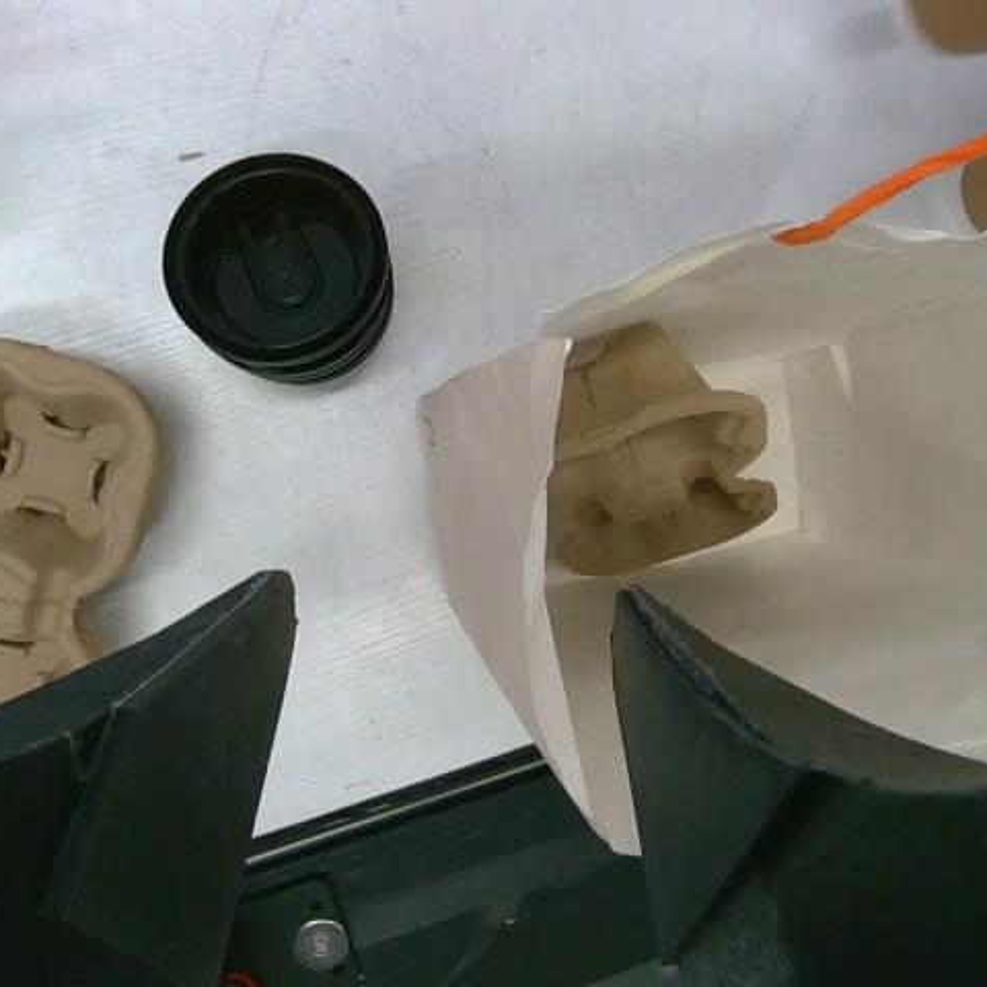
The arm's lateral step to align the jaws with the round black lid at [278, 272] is eighty-one millimetres left.
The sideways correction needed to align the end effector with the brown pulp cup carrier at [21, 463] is two hundred twelve millimetres left.
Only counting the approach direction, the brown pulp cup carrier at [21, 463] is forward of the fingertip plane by one hundred sixty-nine millimetres.
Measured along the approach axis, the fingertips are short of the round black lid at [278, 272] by two hundred six millimetres.
